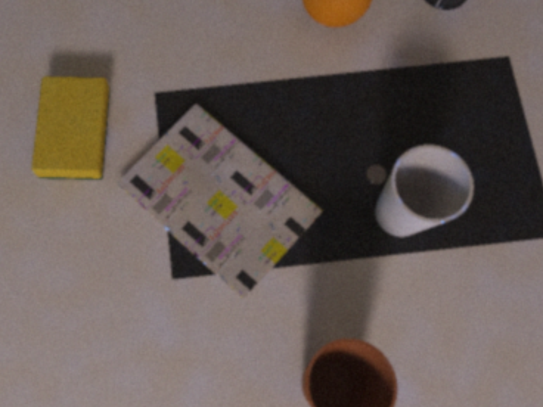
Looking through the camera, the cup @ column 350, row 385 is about 641 mm away.
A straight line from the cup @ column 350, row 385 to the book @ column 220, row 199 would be 231 mm long.
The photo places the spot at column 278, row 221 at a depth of 673 mm.
